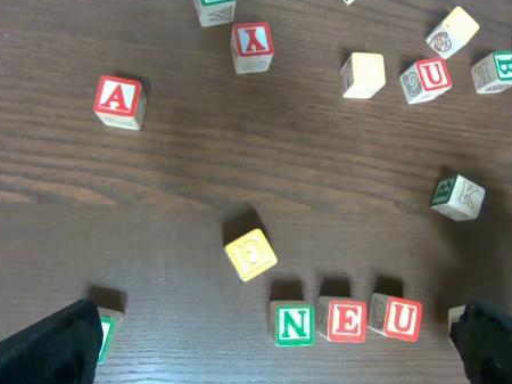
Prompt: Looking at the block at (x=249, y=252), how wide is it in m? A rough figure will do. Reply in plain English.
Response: The real-world width of the block at (x=249, y=252) is close to 0.03m.

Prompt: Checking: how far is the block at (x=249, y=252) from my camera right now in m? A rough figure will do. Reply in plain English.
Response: The block at (x=249, y=252) lies at roughly 0.28m from the camera.

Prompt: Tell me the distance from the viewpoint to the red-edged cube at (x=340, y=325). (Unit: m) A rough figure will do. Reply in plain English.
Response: The picture puts the red-edged cube at (x=340, y=325) at a depth of 0.28m.

